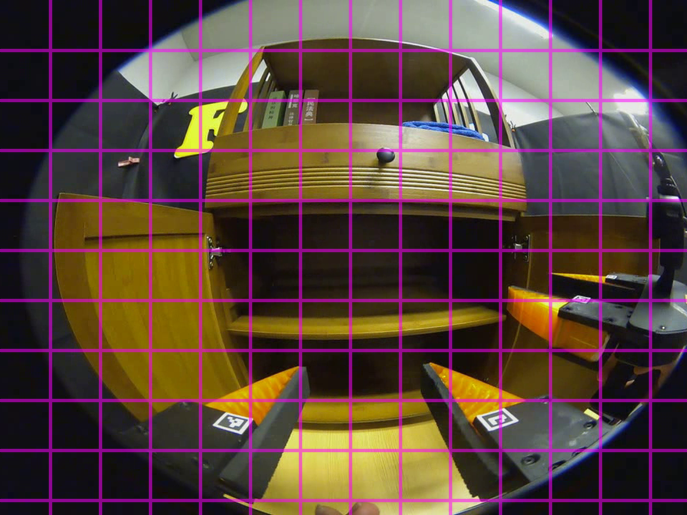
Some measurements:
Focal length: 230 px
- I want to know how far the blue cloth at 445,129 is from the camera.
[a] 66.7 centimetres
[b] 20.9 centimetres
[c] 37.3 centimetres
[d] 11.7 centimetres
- [c] 37.3 centimetres
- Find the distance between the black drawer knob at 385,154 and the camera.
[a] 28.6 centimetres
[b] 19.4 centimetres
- [a] 28.6 centimetres
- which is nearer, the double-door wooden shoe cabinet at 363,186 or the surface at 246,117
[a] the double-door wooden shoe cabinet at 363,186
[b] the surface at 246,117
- [a] the double-door wooden shoe cabinet at 363,186
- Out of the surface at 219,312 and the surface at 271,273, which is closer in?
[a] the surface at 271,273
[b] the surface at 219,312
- [b] the surface at 219,312
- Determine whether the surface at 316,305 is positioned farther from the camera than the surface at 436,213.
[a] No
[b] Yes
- [b] Yes
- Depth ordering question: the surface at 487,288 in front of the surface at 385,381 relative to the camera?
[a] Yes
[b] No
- [a] Yes
